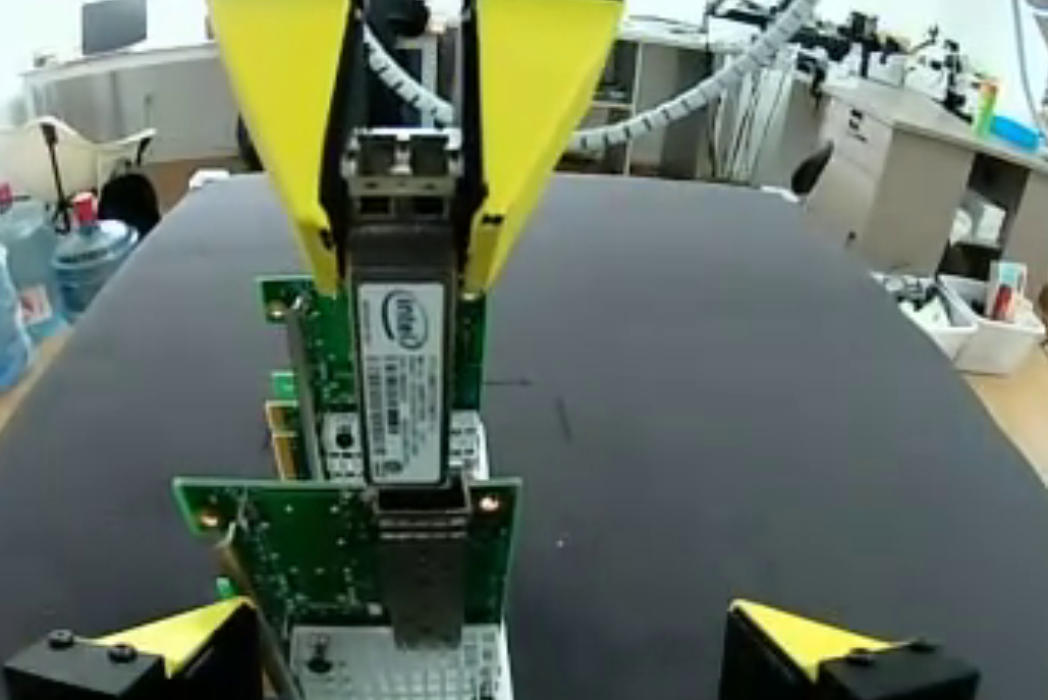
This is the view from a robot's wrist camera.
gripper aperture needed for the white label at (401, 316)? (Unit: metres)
0.012 metres

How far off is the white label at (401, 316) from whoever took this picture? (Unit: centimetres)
9.6 centimetres

